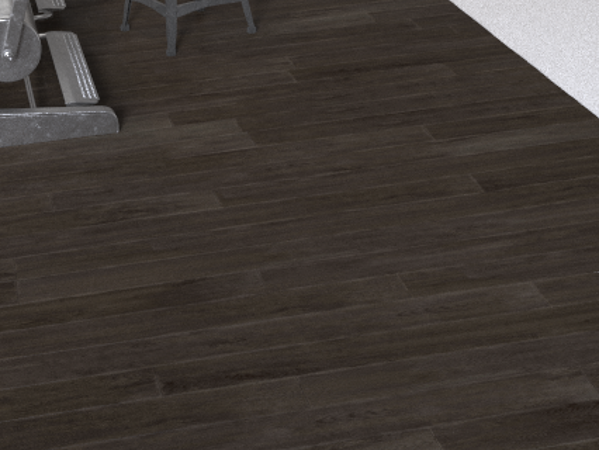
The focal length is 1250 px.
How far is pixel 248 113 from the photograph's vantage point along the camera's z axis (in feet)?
12.4

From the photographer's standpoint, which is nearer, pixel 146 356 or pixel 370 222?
pixel 146 356

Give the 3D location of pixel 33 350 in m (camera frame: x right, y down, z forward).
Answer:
(-0.58, 0.27, 2.67)

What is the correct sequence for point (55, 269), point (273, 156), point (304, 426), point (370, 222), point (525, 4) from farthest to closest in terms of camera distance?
point (525, 4)
point (273, 156)
point (370, 222)
point (55, 269)
point (304, 426)

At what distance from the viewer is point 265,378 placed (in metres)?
2.58

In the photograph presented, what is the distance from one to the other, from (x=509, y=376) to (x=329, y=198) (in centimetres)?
85

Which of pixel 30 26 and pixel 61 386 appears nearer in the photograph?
pixel 61 386

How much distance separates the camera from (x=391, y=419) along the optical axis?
97.3 inches

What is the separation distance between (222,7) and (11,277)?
2.00 metres

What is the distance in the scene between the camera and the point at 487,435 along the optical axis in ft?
7.98

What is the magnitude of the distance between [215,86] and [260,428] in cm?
175

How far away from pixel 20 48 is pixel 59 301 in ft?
3.38

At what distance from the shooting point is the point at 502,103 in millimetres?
3811

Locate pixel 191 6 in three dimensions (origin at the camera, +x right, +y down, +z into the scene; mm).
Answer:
(-366, -747, 4224)

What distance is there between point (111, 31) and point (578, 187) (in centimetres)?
189

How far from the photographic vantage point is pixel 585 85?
3.93 metres

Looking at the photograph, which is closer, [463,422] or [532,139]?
[463,422]

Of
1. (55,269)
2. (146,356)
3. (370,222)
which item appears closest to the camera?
(146,356)

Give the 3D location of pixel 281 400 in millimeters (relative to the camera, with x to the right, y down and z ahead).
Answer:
(-37, 350, 2521)

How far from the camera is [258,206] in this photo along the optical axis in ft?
10.7

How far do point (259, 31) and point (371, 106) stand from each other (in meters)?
0.77

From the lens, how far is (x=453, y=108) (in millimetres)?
3779

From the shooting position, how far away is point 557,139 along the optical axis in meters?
3.58
